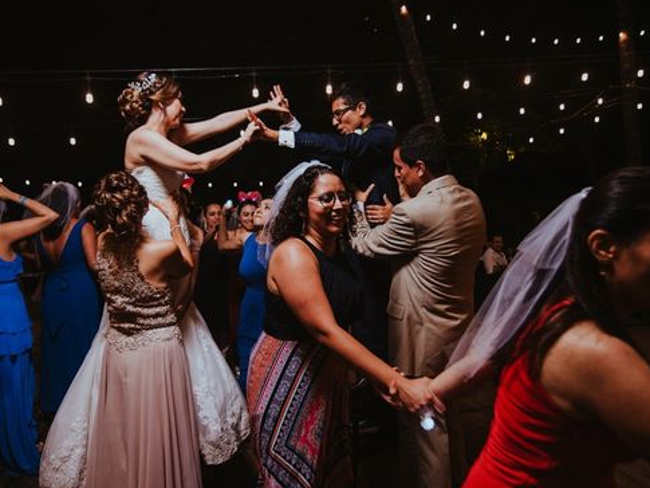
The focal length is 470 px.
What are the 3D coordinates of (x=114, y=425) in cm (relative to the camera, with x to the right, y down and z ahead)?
(-102, 88, 223)

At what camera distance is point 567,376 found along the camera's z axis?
3.76 feet

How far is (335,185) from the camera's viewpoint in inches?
87.7

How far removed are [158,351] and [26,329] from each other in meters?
1.95

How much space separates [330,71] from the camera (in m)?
11.1

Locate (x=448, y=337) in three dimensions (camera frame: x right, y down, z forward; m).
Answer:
(0.68, 0.52, 2.70)

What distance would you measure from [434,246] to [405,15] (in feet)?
20.0

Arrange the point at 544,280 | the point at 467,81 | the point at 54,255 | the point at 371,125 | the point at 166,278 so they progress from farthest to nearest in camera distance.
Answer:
the point at 467,81
the point at 54,255
the point at 371,125
the point at 166,278
the point at 544,280

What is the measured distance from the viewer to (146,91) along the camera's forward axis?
8.51 feet

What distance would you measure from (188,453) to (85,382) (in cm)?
70

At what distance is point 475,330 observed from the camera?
1702 millimetres

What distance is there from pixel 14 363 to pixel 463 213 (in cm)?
342

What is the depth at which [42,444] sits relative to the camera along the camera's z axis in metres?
3.59

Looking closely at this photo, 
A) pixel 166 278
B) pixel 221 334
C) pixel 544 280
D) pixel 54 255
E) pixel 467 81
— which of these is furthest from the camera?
pixel 467 81

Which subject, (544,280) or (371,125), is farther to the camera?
(371,125)

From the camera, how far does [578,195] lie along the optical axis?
56.3 inches

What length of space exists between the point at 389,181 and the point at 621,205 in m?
2.04

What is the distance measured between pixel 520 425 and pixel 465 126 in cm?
1386

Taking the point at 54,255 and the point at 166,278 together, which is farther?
the point at 54,255

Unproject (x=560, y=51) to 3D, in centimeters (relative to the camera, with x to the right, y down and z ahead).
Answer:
(785, -644, 1638)

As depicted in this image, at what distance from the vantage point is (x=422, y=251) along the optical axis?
8.74ft

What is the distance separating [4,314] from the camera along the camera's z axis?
3388 millimetres
